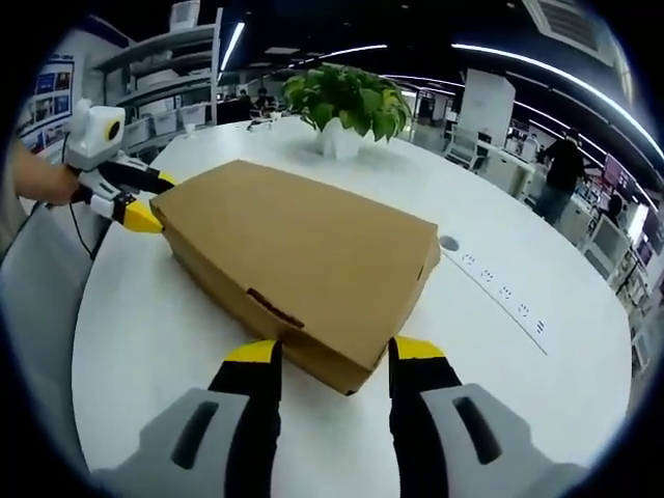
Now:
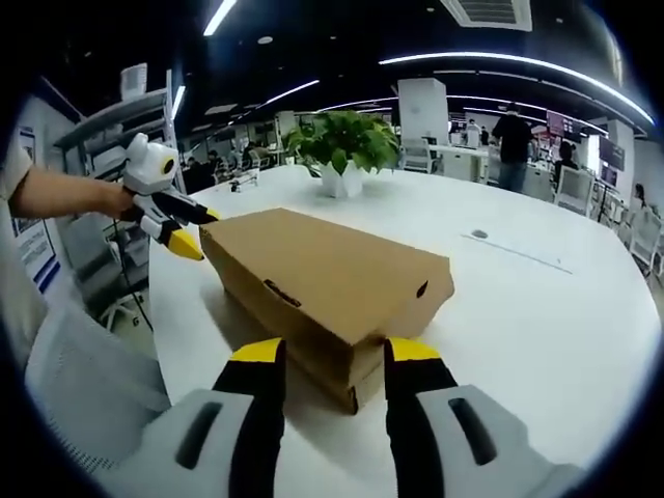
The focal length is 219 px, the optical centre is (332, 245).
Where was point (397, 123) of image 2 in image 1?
[457, 111]
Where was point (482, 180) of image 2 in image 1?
[522, 195]
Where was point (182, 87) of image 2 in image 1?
[240, 24]
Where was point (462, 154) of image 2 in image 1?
[508, 160]
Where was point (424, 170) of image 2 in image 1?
[466, 163]
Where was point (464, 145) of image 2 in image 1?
[516, 154]
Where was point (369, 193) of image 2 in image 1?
[365, 160]
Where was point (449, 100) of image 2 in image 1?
[516, 106]
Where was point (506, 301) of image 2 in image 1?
hidden
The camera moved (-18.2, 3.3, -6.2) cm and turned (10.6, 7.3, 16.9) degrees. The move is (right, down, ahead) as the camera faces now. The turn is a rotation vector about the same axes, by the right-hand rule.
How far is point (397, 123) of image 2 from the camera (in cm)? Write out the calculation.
In image 1: (457, 111)
Lens distortion: too large to triangulate
Depth by eye: about 509.8 cm
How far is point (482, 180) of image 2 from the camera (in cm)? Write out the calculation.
In image 1: (522, 195)
Lens distortion: too large to triangulate
Depth by eye: about 244.1 cm
